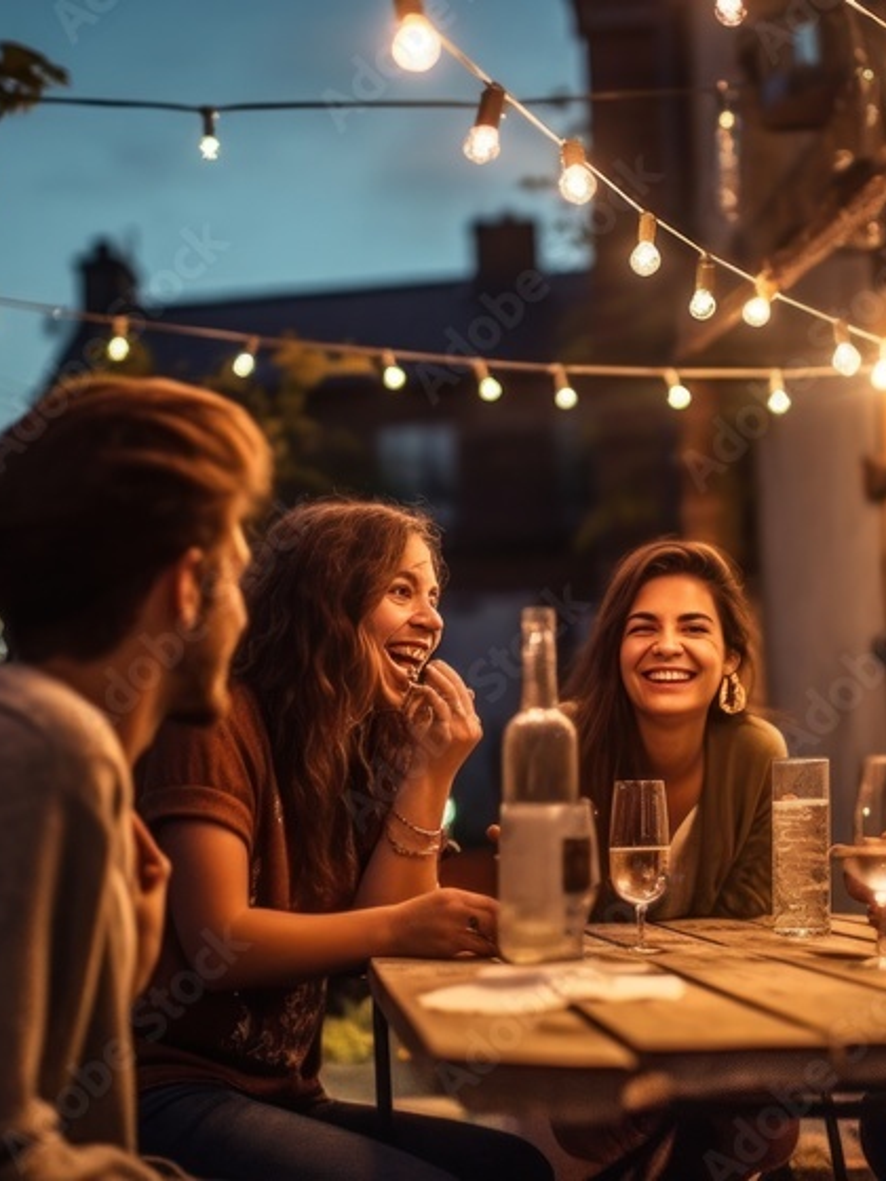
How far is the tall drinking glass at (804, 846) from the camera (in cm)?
294.3
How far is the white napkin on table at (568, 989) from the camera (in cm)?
204.1
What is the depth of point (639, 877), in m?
2.508
